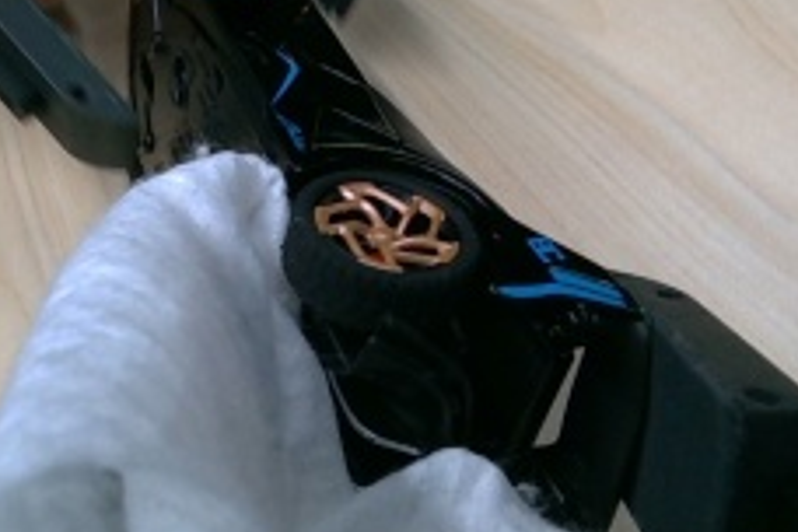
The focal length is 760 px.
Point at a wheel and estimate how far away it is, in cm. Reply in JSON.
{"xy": [383, 250], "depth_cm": 8.3}
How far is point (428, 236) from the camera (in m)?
0.085
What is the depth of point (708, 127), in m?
0.164
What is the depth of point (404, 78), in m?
0.200
